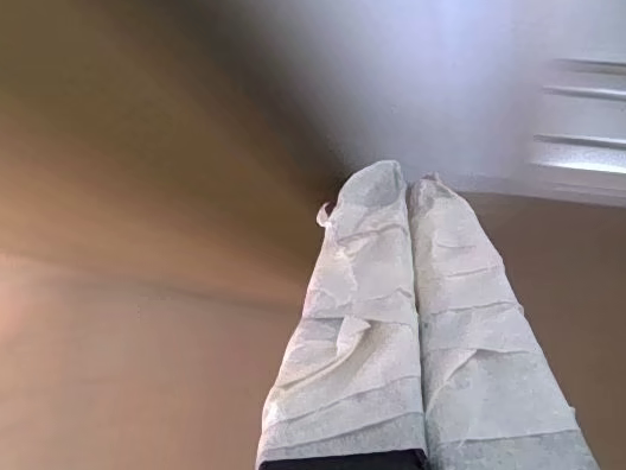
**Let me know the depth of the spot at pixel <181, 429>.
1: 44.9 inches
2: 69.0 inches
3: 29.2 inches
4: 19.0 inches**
3: 29.2 inches

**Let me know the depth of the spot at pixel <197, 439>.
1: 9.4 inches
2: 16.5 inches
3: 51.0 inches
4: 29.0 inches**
4: 29.0 inches

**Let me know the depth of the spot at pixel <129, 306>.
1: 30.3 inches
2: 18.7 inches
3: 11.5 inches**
1: 30.3 inches

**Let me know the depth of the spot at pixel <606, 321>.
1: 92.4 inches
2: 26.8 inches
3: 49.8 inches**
2: 26.8 inches

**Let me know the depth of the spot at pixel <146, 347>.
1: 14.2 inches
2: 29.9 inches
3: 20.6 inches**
2: 29.9 inches

